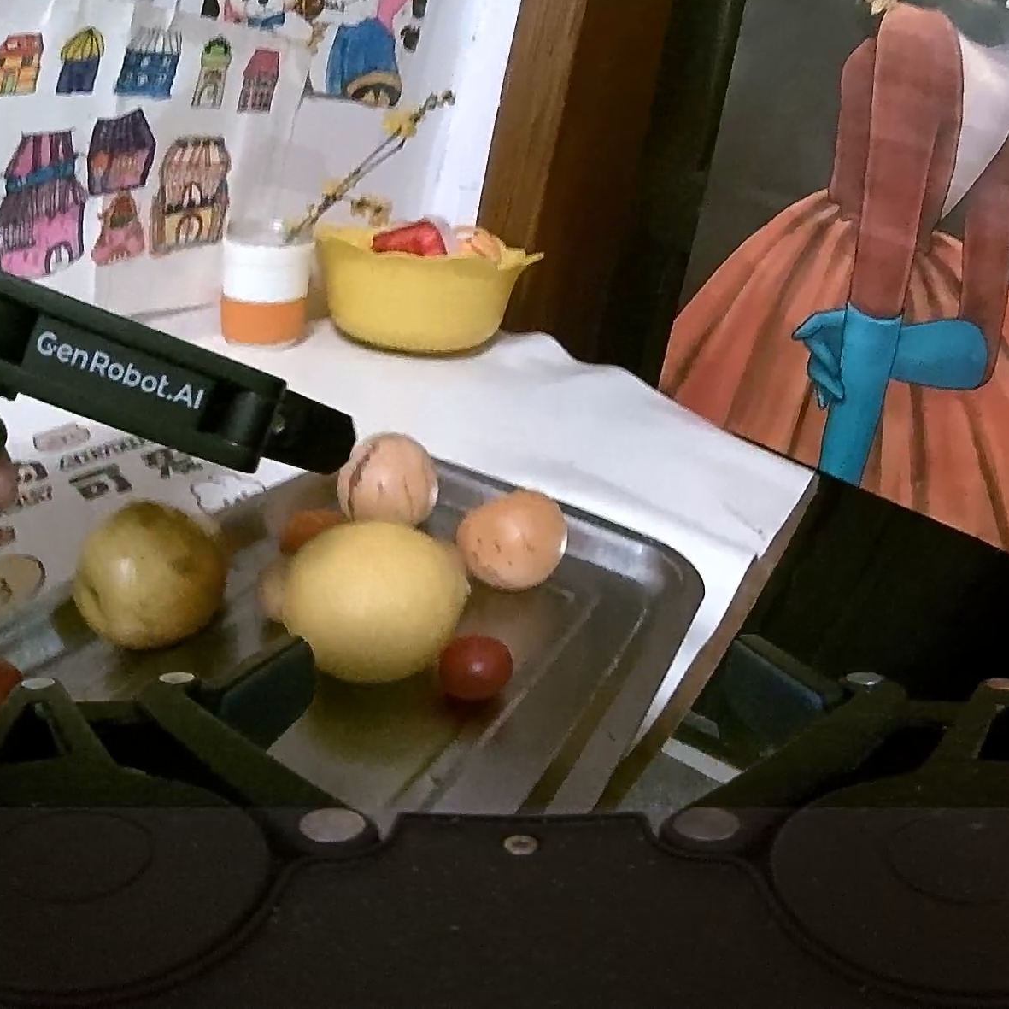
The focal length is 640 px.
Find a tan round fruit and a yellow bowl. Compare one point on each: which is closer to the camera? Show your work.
Tan round fruit: at (512, 539), depth ~ 26.3 cm
Yellow bowl: at (419, 295), depth ~ 51.4 cm
Depths: 26.3 < 51.4
Answer: tan round fruit
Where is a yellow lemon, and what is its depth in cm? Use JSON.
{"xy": [374, 599], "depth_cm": 19.7}
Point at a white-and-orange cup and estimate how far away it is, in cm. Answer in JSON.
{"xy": [263, 290], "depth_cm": 48.9}
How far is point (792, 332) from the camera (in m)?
0.74
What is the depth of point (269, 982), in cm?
3.4
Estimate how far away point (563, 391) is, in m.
0.56
